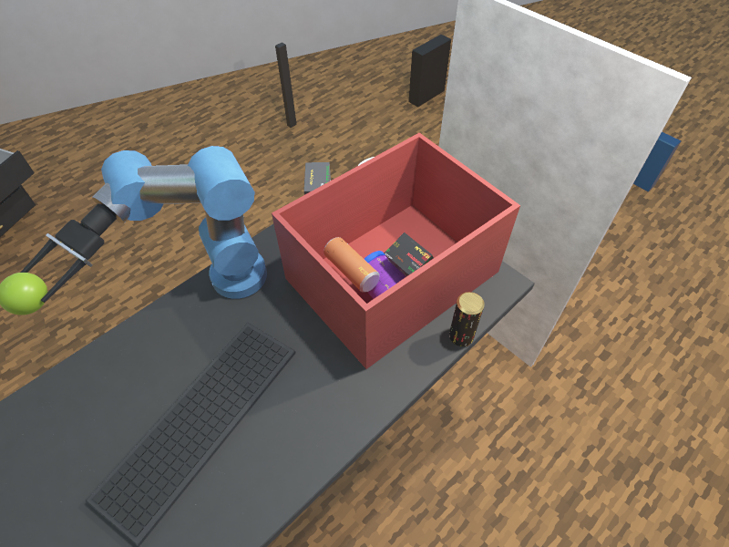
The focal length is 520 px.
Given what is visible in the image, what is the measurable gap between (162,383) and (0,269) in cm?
184.5

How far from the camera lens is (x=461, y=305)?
996 millimetres

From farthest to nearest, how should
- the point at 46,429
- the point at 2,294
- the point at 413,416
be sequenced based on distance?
1. the point at 413,416
2. the point at 46,429
3. the point at 2,294

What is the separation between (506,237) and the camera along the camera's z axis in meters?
1.099

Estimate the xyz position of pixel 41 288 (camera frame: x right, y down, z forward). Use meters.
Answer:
(-0.589, 0.027, 0.939)

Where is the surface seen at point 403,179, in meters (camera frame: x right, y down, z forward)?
(0.093, -0.226, 1.237)

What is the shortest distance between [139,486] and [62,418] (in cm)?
23.1

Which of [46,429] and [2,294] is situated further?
[46,429]

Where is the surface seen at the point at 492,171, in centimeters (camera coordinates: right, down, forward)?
(39.6, -31.4, 159.2)

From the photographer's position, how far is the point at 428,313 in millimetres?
1088

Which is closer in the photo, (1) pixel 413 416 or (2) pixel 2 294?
(2) pixel 2 294

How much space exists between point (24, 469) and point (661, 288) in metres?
2.368

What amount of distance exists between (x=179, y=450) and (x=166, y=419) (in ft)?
0.229

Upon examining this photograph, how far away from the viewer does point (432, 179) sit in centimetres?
121.2

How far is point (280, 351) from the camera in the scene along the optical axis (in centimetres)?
107.1

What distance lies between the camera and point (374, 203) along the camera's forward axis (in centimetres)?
122.6

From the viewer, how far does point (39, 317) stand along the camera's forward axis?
220.9cm

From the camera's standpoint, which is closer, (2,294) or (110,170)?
(2,294)

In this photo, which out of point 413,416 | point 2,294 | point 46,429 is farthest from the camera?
point 413,416

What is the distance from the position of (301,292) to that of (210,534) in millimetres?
504

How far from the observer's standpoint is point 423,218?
4.306 ft

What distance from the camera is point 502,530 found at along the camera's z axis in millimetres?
1696

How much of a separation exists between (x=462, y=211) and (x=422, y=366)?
14.63 inches
